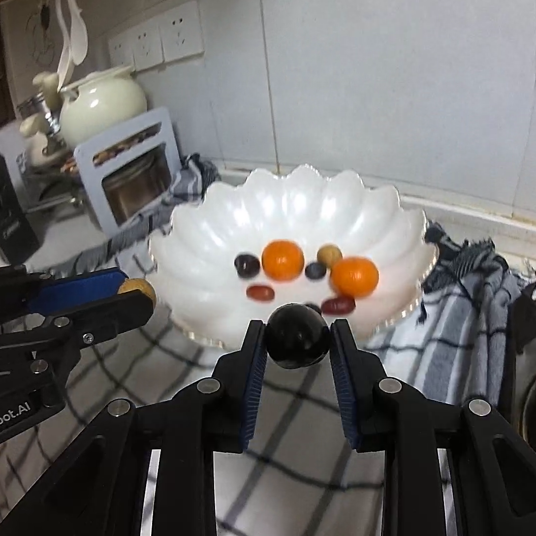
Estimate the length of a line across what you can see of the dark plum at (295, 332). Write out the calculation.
True span ~ 2.6 cm
Endpoints: (286, 304), (307, 366)
Span in pixels = sqrt((307 - 286)**2 + (366 - 304)**2) = 65 px
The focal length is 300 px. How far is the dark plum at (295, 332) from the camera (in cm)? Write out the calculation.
Distance = focal length * true span / span in pixels = 300 * 2.6 / 65 = 12.0 cm
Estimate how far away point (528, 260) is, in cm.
31.7
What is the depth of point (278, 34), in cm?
31.9
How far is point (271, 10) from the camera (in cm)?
29.9
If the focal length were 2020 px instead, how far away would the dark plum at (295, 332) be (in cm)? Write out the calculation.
Distance = focal length * true span / span in pixels = 2020 * 2.6 / 65 = 80.8 cm
